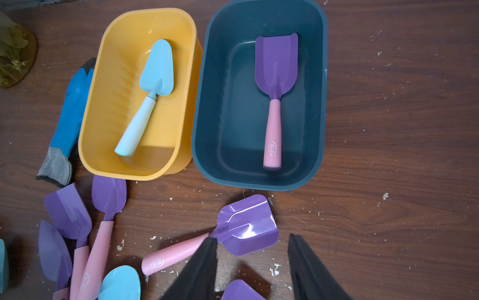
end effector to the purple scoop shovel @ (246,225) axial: 10.7 centimeters.
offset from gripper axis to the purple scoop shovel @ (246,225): 0.1 centimeters to the right, 10.8 centimeters down.
